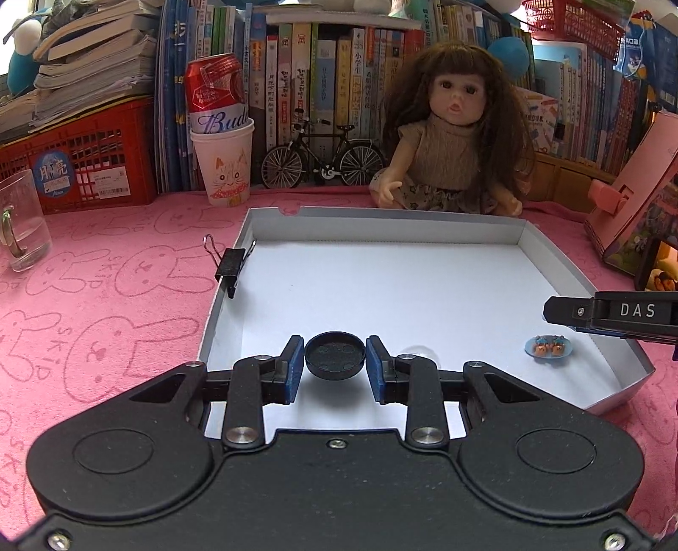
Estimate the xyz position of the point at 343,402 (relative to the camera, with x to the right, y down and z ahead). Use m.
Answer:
(0.004, 0.076, 0.167)

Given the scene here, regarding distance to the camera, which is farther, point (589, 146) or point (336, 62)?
point (589, 146)

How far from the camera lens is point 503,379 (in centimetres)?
8.3

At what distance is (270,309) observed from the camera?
223 mm

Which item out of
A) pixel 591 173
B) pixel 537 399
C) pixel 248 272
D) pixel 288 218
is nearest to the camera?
pixel 537 399

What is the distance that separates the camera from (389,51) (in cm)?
35.8

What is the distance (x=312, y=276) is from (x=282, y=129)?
0.253 metres

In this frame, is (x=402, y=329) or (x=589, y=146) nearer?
(x=402, y=329)

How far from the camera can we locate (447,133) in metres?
0.331

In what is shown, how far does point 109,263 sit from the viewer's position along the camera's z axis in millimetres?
260

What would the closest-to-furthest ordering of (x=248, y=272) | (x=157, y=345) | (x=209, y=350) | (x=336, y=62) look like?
(x=209, y=350)
(x=157, y=345)
(x=248, y=272)
(x=336, y=62)

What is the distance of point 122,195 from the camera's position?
36.9 cm

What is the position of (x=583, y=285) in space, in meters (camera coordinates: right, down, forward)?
(0.228, 0.017, 0.227)

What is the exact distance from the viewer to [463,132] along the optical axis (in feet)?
1.060

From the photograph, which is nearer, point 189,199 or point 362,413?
point 362,413

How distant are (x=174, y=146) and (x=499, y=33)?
0.528m

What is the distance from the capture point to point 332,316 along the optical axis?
8.86 inches

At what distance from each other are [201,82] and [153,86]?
13.1 cm

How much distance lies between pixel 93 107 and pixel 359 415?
445 mm

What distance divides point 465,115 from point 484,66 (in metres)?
0.065

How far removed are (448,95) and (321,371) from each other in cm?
31.1

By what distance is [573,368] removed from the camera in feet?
0.604

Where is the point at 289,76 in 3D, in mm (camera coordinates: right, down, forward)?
(-65, -260, 372)
